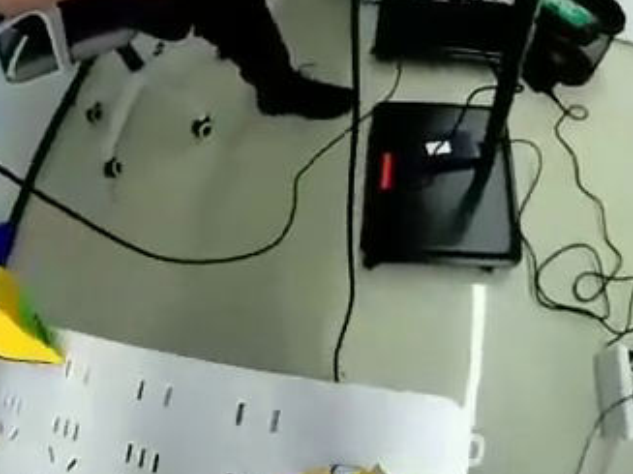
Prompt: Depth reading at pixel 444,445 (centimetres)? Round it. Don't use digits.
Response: Eleven centimetres

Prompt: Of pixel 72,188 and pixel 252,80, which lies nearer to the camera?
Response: Pixel 252,80

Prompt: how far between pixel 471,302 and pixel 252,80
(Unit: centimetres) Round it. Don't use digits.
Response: Seventy-eight centimetres

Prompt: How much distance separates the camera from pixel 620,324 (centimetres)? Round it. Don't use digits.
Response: Seventy-four centimetres

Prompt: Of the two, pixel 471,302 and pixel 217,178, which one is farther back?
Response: Pixel 217,178

